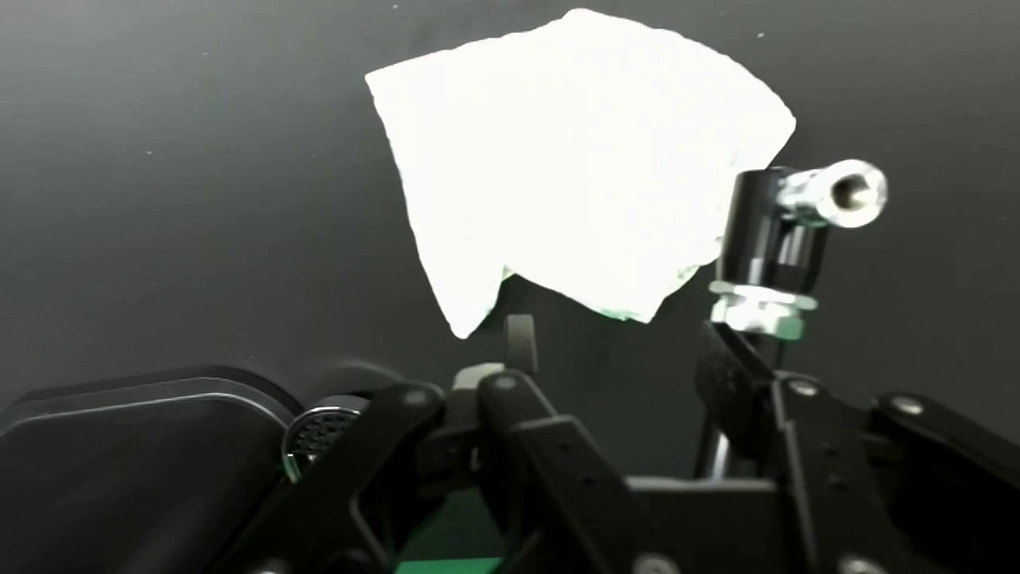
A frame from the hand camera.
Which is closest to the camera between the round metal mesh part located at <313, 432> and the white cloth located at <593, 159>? The white cloth
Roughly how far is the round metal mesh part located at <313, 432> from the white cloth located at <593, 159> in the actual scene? 251 millimeters
